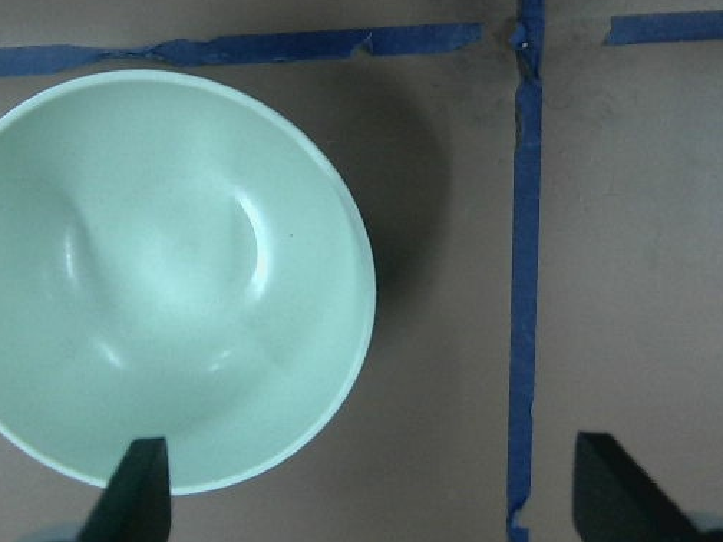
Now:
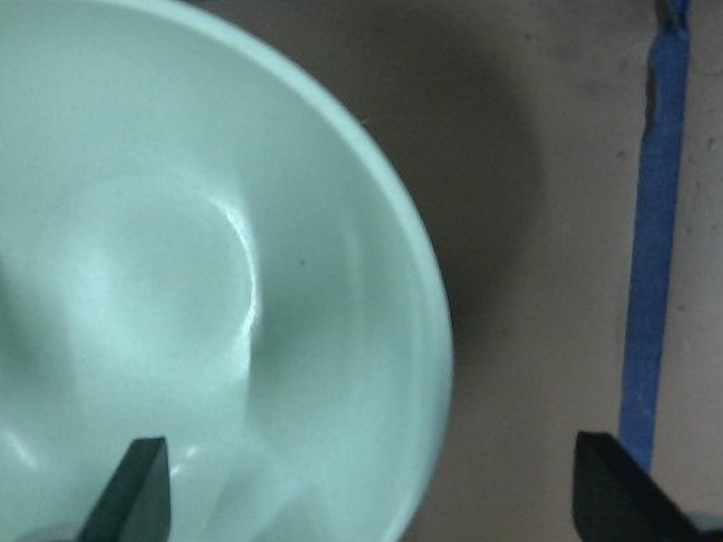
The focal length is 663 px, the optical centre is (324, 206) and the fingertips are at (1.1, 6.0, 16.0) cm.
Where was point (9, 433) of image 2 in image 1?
[100, 349]
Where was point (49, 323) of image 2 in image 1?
[123, 277]
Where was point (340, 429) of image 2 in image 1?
[314, 342]
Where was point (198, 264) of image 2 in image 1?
[222, 237]
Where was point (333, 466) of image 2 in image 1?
[308, 366]
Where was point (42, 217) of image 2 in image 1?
[119, 206]
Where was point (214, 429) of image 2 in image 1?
[233, 347]
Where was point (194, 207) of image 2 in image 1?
[219, 199]
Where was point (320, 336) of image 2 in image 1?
[302, 282]
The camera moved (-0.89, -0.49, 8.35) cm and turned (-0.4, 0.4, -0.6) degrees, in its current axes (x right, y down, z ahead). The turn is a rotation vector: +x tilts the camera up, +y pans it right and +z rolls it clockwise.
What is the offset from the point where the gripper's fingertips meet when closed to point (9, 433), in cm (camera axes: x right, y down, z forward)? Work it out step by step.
In image 1: (100, 349)
Lens distortion: small
Corrected for the turn = (100, 349) rotated by (0.4, -0.4, 0.6) degrees = (94, 342)
Disparity in y = 342 − 433 = -91 px
Pixels from centre = 342 − 206 = 136 px
Depth = (focal length × move down − pixels from centre × move ahead) / disparity = (663 × (-0.49) − 136 × 8.35) / (-91) = (-324.87 − 1135.6) / (-91) = -1460.47 / (-91) = 16.0 cm
Right of the camera = (x − centre x) × depth / focal length = (9 − 324) × 16.0 / 663 = -7.6 cm
Down from the camera = (y − centre y) × depth / focal length = (433 − 206) × 16.0 / 663 = 5.5 cm
Offset = (right, down, depth) − fingertips = (-7.6, 5.5, 16.0) − (1.1, 6.0, 16.0) = (-8.7, -0.5, 0.0) cm
Between the fingers? no
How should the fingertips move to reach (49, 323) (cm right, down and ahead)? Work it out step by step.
In image 1: (123, 277)
Lens distortion: small
Corrected for the turn = (123, 277) rotated by (0.4, -0.4, 0.6) degrees = (117, 270)
Disparity in x = 117 − 49 = 68 px
Pixels from centre = 117 − 324 = -207 px
Depth = (focal length × move right − pixels from centre × move ahead) / disparity = (663 × (-0.89) − (-207) × 8.35) / 68 = (-590.07 − (-1728.45)) / 68 = 1138.38 / 68 = 16.7 cm
Right of the camera = (x − centre x) × depth / focal length = (49 − 324) × 16.7 / 663 = -6.9 cm
Down from the camera = (y − centre y) × depth / focal length = (323 − 206) × 16.7 / 663 = 2.9 cm
Offset = (right, down, depth) − fingertips = (-6.9, 2.9, 16.7) − (1.1, 6.0, 16.0) = (-8.0, -3.1, 0.7) cm
Between the fingers? no
